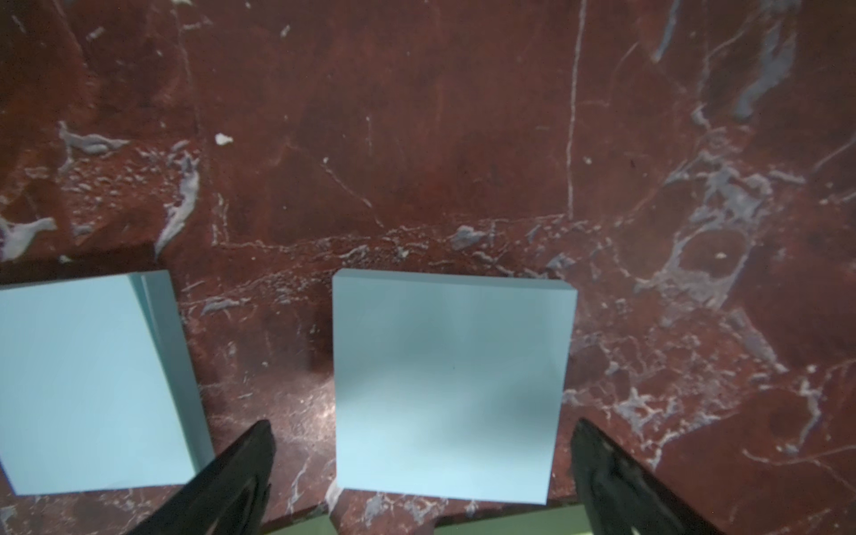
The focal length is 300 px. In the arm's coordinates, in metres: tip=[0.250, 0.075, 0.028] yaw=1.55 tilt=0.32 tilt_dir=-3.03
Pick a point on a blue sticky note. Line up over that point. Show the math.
Blue sticky note: at (451, 379)
Going straight down, the gripper lands at: (423, 416)
Gap right in the image ≈ 0.010 m
Gap up in the image ≈ 0.014 m
Image right, in the arm's axes = (cos(yaw), sin(yaw)) = (cos(1.55), sin(1.55)) = (0.021, 1.000)
Image up, in the arm's axes = (-sin(yaw), cos(yaw)) = (-1.000, 0.021)
Move = gap right × image right + gap up × image up = 0.010 × (0.021, 1.000) + 0.014 × (-1.000, 0.021) = (-0.014, 0.010) m
New position = tip + move = (0.250, 0.075) + (-0.014, 0.010) = (0.236, 0.085) m
Length of the move = √((-0.014)² + 0.010²) = 0.017 m
Lined up to begin with (within 0.02 m)? 0.017 < 0.02, so yes
